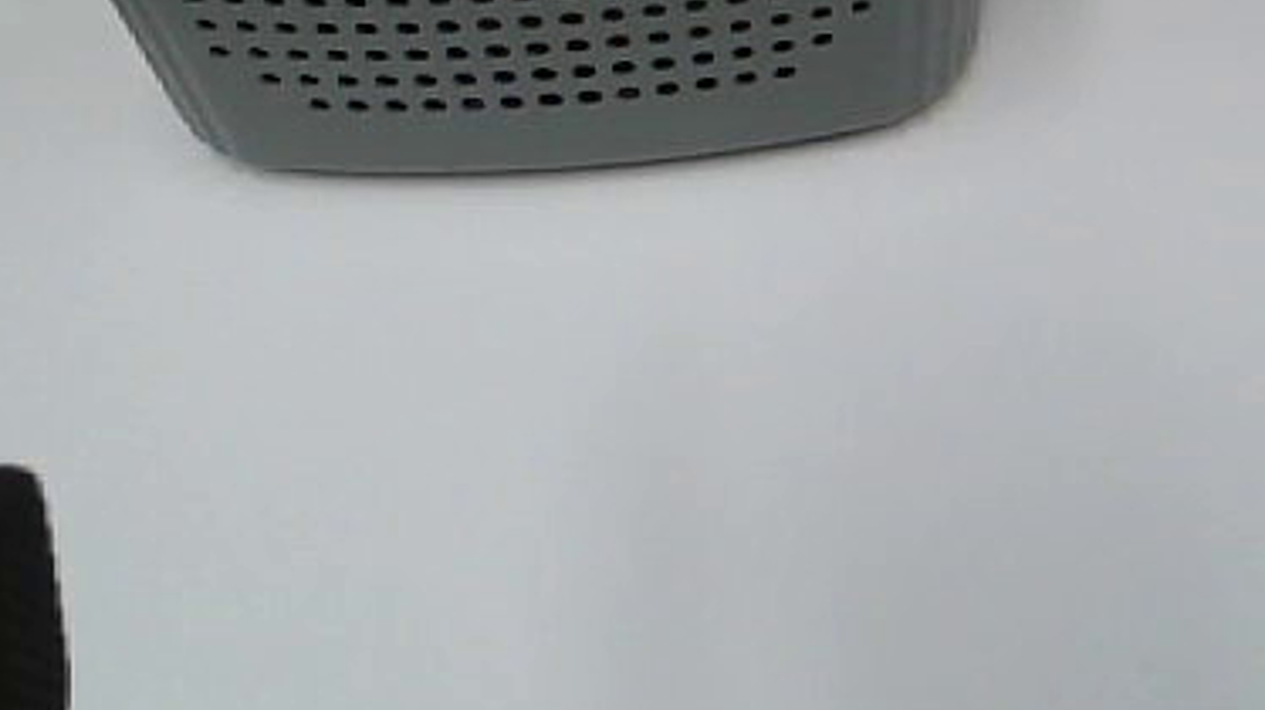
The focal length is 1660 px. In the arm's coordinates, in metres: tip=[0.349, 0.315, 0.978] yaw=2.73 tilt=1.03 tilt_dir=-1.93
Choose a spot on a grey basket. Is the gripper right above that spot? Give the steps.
Grey basket: pixel (525, 11)
Where the gripper would land: below the picture
Gap right in the picture ~ -0.059 m
Gap up in the picture ~ 0.227 m
Picture right, in the arm's axes = (cos(yaw), sin(yaw)) = (cos(2.73), sin(2.73)) = (-0.916, 0.400)
Picture up, in the arm's axes = (-sin(yaw), cos(yaw)) = (-0.400, -0.916)
Move = gap right * picture right + gap up * picture up = -0.059 * (-0.916, 0.400) + 0.227 * (-0.400, -0.916) = (-0.037, -0.232) m
Target = tip + move = (0.349, 0.315) + (-0.037, -0.232) = (0.312, 0.083) m
Length of the move = sqrt((-0.037)**2 + (-0.232)**2) = 0.235 m
Lined up (within 0.02 m)? 0.235 >= 0.02, so no
